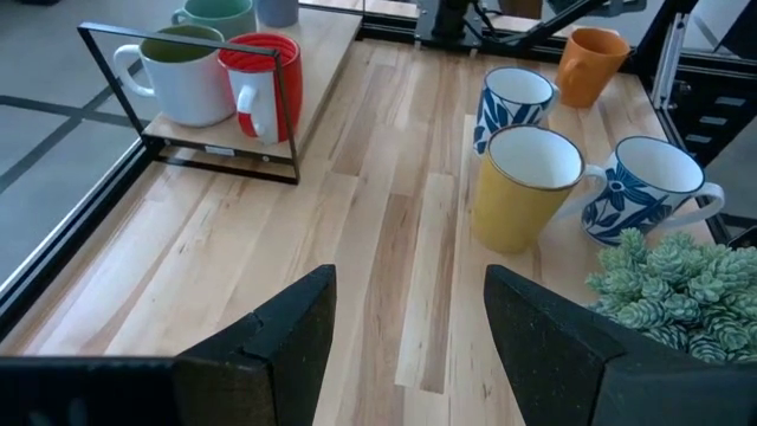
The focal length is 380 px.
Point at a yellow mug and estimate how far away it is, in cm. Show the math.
Pixel: (535, 167)
Opposite edges: (472, 224), (572, 143)
Size in the image = √((572 − 472)² + (224 − 143)²) = 129 px
Physical size ≈ 13.4 cm
Depth = focal length × physical size ÷ size in the image = 380 × 13.4 ÷ 129 = 39.5 cm
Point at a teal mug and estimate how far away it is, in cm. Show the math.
Pixel: (227, 21)
Opposite edges: (172, 20), (254, 20)
Size in the image = 254 − 172 = 82 px
Physical size ≈ 10.5 cm
Depth = focal length × physical size ÷ size in the image = 380 × 10.5 ÷ 82 = 48.7 cm
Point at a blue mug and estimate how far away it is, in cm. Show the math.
Pixel: (642, 161)
Opposite edges: (632, 137), (658, 227)
Size in the image = √((658 − 632)² + (227 − 137)²) = 94 px
Physical size ≈ 10.0 cm
Depth = focal length × physical size ÷ size in the image = 380 × 10.0 ÷ 94 = 40.4 cm
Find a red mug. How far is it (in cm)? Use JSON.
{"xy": [253, 77], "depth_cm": 38.3}
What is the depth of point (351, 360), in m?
0.355
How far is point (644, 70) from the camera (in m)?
0.696
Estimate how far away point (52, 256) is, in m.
0.394
